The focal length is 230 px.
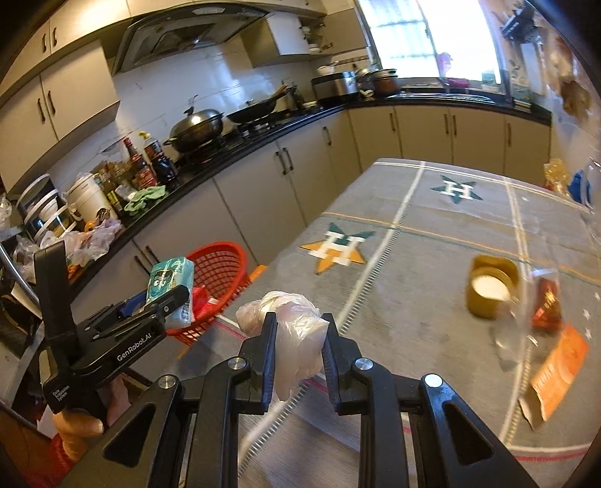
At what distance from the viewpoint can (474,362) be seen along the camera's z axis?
14.8 centimetres

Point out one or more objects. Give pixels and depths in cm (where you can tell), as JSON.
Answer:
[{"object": "orange packet", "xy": [559, 372]}, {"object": "red basket", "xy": [225, 263], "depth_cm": 44.0}, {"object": "knotted clear plastic bag", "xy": [293, 323]}, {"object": "brown wrapper", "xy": [547, 304]}, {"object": "table", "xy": [432, 232], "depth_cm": 28.5}, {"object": "clear glass", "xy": [508, 332]}]

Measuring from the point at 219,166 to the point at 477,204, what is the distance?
863 mm

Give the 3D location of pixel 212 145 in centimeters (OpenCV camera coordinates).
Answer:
(-42.3, -57.6, 101.4)

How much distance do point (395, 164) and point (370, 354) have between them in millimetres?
456

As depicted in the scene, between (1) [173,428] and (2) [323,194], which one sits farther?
(2) [323,194]

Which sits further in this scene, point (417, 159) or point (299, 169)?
point (417, 159)

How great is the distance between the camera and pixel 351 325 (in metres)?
0.23

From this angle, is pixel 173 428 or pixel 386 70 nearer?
pixel 173 428

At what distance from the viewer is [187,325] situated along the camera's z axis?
0.21m

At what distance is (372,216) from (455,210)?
14.4 centimetres

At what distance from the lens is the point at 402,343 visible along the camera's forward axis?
0.19 meters

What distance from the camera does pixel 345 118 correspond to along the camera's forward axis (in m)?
1.36

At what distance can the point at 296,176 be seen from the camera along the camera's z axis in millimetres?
1171

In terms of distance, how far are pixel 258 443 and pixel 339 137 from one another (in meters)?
1.59

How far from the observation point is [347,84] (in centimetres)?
123.7

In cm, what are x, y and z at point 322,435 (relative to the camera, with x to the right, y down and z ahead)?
(2.2, 14.7, 15.0)

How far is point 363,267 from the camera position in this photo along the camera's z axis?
279 millimetres
